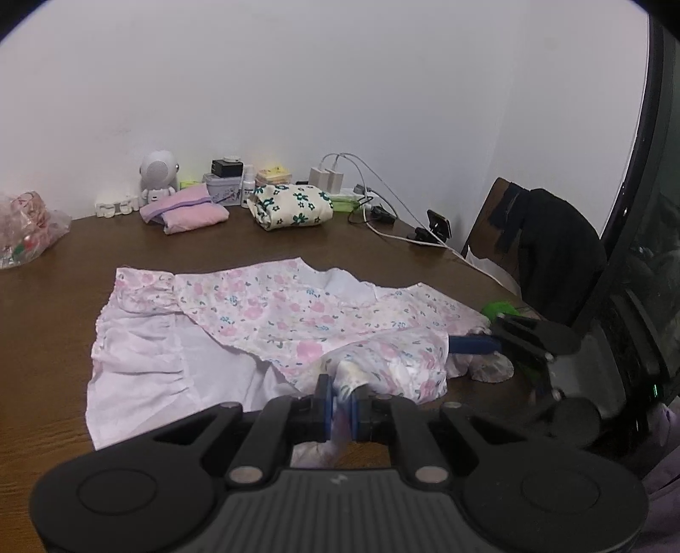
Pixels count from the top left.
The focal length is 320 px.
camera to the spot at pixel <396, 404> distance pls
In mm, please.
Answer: 98
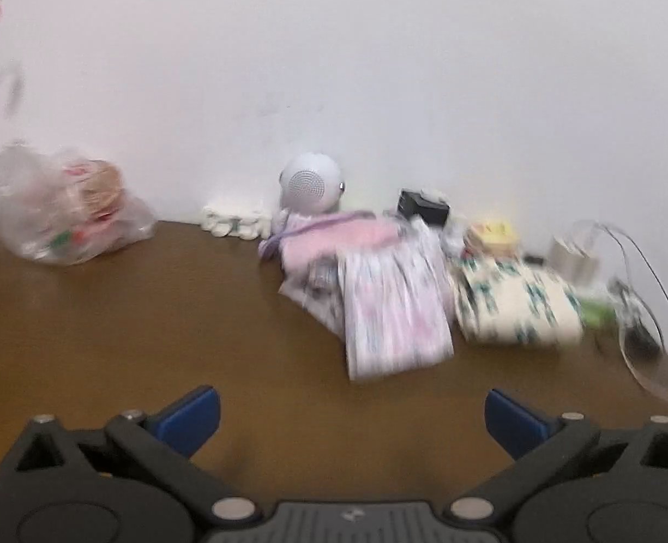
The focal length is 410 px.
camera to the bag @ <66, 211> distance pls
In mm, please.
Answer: 394
